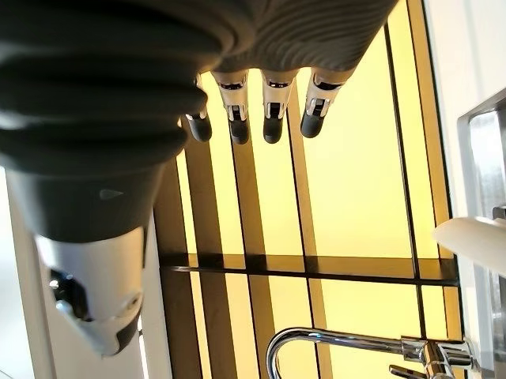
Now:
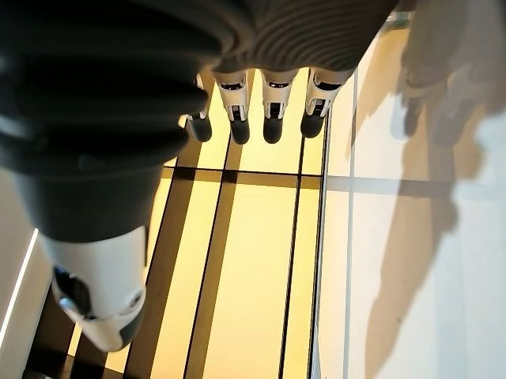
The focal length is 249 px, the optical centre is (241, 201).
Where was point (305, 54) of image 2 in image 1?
on the gripper
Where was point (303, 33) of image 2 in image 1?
on the gripper
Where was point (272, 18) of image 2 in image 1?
on the gripper
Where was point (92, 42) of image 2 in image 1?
on the gripper
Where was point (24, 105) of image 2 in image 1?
on the gripper
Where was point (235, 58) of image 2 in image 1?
on the gripper
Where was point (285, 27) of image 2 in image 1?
on the gripper
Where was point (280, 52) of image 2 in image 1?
on the gripper
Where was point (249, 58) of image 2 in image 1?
on the gripper
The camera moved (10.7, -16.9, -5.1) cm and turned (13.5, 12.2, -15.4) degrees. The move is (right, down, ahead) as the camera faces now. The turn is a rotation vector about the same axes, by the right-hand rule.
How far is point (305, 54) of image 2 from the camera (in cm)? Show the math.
Match in image 1: it moves with the camera, so can't triangulate
Depth by eye ≈ 8.3 cm
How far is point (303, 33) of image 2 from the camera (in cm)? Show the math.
Match in image 1: it moves with the camera, so can't triangulate
Depth by eye ≈ 7.6 cm
